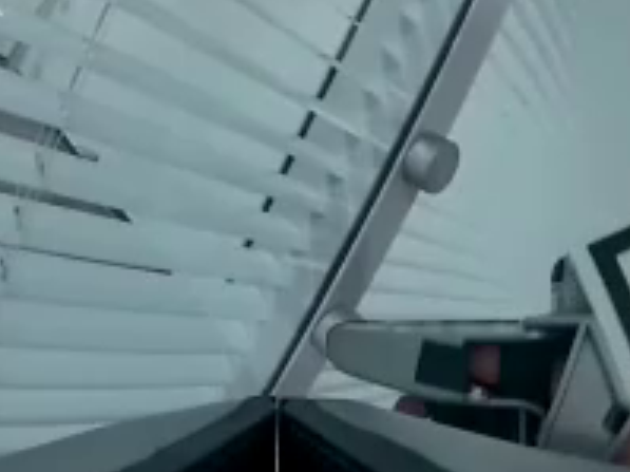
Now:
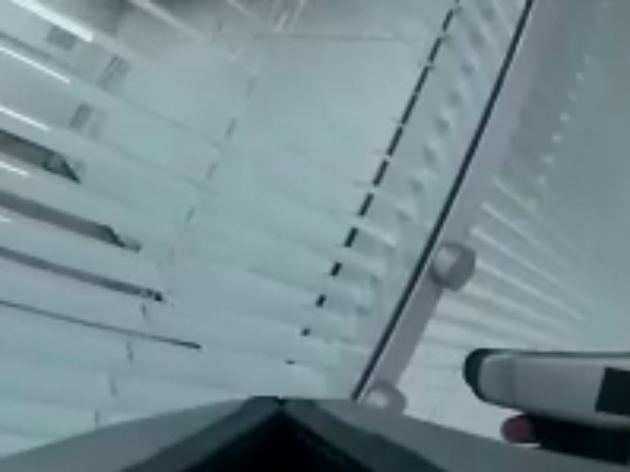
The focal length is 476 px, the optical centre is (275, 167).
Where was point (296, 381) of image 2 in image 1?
[238, 305]
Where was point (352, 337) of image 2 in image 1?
[305, 250]
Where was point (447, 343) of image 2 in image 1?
[419, 258]
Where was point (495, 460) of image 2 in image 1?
on the gripper
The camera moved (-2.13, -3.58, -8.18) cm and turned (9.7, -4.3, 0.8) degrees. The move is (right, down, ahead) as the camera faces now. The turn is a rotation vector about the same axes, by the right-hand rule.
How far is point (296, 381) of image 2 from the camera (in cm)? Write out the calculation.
In image 1: (238, 305)
Lens distortion: too large to triangulate
Depth by eye ≈ 30.6 cm
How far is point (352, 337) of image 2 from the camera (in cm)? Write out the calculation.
In image 1: (305, 250)
Lens distortion: small
With the camera's turn undone = (305, 250) rotated by (-9.7, 4.3, -0.8) degrees = (345, 337)
Disparity in x = 345 - 352 = -7 px, too small to triangulate
Depth by eye ≈ 32.5 cm
